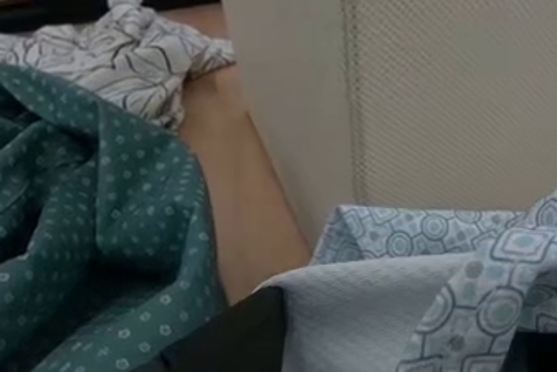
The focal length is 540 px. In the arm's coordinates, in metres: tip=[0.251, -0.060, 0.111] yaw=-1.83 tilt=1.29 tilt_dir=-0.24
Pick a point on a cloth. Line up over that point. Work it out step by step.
Cloth: at (418, 346)
Where the gripper would land: (409, 305)
Offset right in the picture ≈ 0.000 m
Offset up in the picture ≈ -0.026 m
Picture right, in the arm's axes = (cos(yaw), sin(yaw)) = (cos(-1.83), sin(-1.83)) = (-0.256, -0.967)
Picture up, in the arm's axes = (-sin(yaw), cos(yaw)) = (0.967, -0.256)
Move = offset right × picture right + offset up × picture up = 0.000 × (-0.256, -0.967) + (-0.026) × (0.967, -0.256) = (-0.025, 0.007) m
New position = tip + move = (0.251, -0.060) + (-0.025, 0.007) = (0.226, -0.053) m
Length of the move = √((-0.025)² + 0.007²) = 0.026 m
Lined up already (within 0.02 m)? 0.026 ≥ 0.02, so no
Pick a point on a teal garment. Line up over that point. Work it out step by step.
Teal garment: at (17, 232)
Where the gripper would land: (409, 305)
Offset right in the picture ≈ -0.146 m
Offset up in the picture ≈ 0.084 m
Picture right, in the arm's axes = (cos(yaw), sin(yaw)) = (cos(-1.83), sin(-1.83)) = (-0.256, -0.967)
Picture up, in the arm's axes = (-sin(yaw), cos(yaw)) = (0.967, -0.256)
Move = offset right × picture right + offset up × picture up = -0.146 × (-0.256, -0.967) + 0.084 × (0.967, -0.256) = (0.119, 0.120) m
New position = tip + move = (0.251, -0.060) + (0.119, 0.120) = (0.370, 0.060) m
Length of the move = √(0.119² + 0.120²) = 0.169 m
Lined up already (within 0.02 m)? 0.169 ≥ 0.02, so no
